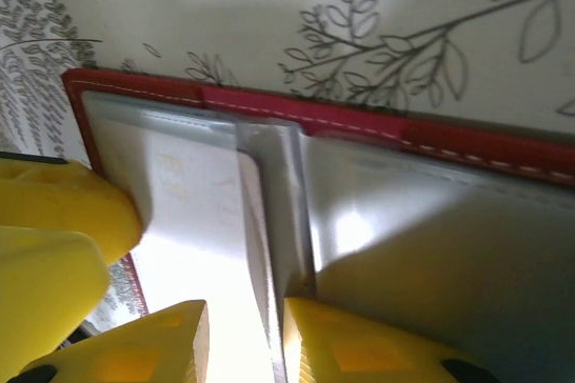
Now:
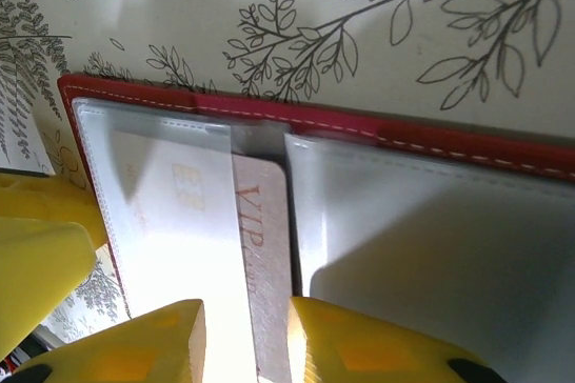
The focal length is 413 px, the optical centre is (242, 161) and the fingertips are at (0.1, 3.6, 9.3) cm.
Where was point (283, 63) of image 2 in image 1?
[358, 80]
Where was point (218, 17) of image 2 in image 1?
[273, 21]
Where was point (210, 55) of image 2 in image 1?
[261, 66]
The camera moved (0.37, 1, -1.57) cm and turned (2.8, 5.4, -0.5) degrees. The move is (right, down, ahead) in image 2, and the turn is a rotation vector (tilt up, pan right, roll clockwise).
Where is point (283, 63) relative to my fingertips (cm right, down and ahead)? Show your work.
In image 1: (358, 80)
Lens distortion: small
Without the rotation = (358, 80) rotated by (-2.8, -5.4, 0.5) degrees = (317, 103)
Disparity in y = 103 - 63 = 40 px
Pixels from centre = 103 - 161 = -58 px
Depth = (focal length * move down - pixels from centre * move ahead) / disparity = (413 * 1 - (-58) * (-1.57)) / 40 = (413 - 91.06) / 40 = 321.94 / 40 = 8.0 cm
Right of the camera = (x - centre x) * depth / focal length = (283 - 242) * 8.0 / 413 = 0.8 cm
Down from the camera = (y - centre y) * depth / focal length = (63 - 161) * 8.0 / 413 = -1.9 cm
Offset = (right, down, depth) - fingertips = (0.8, -1.9, 8.0) - (0.1, 3.6, 9.3) = (0.7, -5.5, -1.3) cm
Between the fingers? no
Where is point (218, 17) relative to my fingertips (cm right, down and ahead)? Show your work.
In image 1: (273, 21)
Lens distortion: small
Without the rotation = (273, 21) rotated by (-2.8, -5.4, 0.5) degrees = (235, 44)
Disparity in y = 44 - 17 = 27 px
Pixels from centre = 44 - 161 = -117 px
Depth = (focal length * move down - pixels from centre * move ahead) / disparity = (413 * 1 - (-117) * (-1.57)) / 27 = (413 - 183.69) / 27 = 229.31 / 27 = 8.5 cm
Right of the camera = (x - centre x) * depth / focal length = (218 - 242) * 8.5 / 413 = -0.5 cm
Down from the camera = (y - centre y) * depth / focal length = (17 - 161) * 8.5 / 413 = -3.0 cm
Offset = (right, down, depth) - fingertips = (-0.5, -3.0, 8.5) - (0.1, 3.6, 9.3) = (-0.6, -6.6, -0.8) cm
Between the fingers? no
